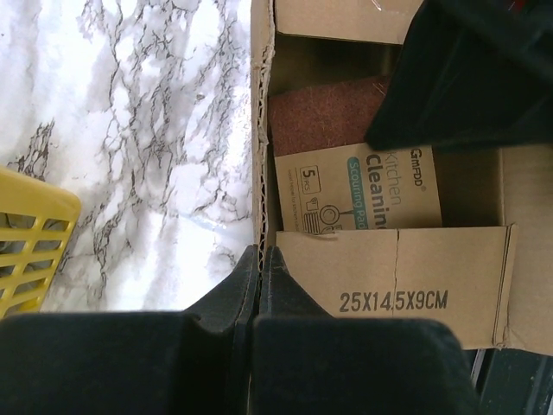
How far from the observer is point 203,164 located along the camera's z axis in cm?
27.7

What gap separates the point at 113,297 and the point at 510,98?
0.925 feet

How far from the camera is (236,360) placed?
2.17 inches

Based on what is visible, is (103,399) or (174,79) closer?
(103,399)

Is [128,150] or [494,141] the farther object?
[128,150]

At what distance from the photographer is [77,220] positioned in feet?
0.875

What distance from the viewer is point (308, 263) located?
0.582 ft

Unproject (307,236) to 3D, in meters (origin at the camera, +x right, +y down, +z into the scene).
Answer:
(0.015, 0.013, 0.176)

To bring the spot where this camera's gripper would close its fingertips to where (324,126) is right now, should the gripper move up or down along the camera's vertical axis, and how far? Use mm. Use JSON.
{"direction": "up", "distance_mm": 72}

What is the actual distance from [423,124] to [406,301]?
3.72 inches

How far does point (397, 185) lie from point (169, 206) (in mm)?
175

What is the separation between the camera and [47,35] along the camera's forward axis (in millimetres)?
269

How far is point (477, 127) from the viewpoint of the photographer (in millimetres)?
134

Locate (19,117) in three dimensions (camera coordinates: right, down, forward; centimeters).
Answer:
(-20.6, -7.5, 26.5)

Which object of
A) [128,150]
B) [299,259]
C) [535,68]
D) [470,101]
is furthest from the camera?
[128,150]

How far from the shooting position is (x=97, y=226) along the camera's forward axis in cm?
26.8

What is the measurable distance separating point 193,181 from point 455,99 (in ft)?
0.654

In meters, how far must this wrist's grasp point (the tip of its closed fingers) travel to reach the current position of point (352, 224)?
0.078

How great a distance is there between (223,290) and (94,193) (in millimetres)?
221

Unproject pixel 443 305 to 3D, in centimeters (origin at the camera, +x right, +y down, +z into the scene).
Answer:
(9.3, 5.3, 18.9)

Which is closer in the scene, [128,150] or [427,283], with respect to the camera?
[427,283]

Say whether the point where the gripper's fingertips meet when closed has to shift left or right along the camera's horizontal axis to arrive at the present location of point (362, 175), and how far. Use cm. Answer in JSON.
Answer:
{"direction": "right", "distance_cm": 5.7}

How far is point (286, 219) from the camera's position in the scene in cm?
21.4

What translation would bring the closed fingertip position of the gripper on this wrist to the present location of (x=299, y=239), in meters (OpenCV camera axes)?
(0.017, -0.005, 0.027)

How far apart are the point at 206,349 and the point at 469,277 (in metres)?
0.187

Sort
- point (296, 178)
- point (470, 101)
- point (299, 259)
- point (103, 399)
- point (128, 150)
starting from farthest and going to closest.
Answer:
point (128, 150), point (296, 178), point (299, 259), point (470, 101), point (103, 399)

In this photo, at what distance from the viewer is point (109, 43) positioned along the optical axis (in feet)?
0.898
